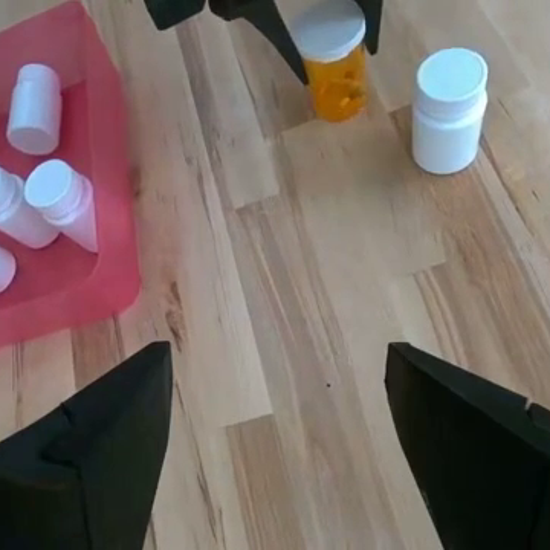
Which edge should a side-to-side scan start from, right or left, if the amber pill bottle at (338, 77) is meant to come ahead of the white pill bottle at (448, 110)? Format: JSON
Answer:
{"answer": "left"}
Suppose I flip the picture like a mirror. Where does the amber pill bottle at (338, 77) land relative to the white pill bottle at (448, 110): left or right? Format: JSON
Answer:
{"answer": "right"}
